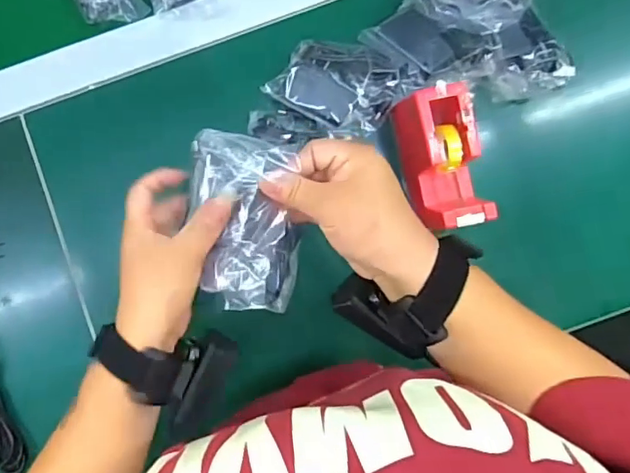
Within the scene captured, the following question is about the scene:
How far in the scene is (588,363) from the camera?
1.109ft

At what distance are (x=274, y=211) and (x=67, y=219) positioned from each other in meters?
0.315

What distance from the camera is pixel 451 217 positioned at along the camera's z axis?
1.566ft

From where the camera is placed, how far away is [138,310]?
0.330 meters

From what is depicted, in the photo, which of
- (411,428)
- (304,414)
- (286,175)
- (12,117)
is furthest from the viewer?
(12,117)

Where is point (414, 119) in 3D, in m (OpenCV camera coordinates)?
(0.089, -0.109, 0.481)

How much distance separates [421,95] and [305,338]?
0.286 m

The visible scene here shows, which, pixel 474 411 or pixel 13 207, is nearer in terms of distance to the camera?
pixel 474 411

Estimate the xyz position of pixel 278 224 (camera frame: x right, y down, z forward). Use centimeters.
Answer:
(-2.6, -0.9, 34.3)

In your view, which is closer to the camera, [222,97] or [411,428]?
[411,428]

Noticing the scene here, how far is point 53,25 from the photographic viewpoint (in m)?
0.662

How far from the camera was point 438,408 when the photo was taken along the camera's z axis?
10.67 inches

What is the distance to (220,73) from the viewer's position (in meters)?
0.585

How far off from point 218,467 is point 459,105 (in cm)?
36.2

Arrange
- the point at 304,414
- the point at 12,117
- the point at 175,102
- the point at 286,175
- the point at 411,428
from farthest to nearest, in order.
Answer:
the point at 175,102
the point at 12,117
the point at 286,175
the point at 304,414
the point at 411,428

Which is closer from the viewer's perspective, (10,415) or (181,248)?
(181,248)

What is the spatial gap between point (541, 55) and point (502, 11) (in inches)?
2.44

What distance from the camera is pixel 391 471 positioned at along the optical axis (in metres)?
0.242

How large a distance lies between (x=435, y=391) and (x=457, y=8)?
1.223 ft

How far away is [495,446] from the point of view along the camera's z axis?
0.249 m

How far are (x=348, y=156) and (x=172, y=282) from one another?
14.1cm

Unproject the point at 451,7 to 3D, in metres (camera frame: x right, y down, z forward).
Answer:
(0.130, -0.224, 0.501)

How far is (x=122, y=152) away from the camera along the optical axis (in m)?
0.559
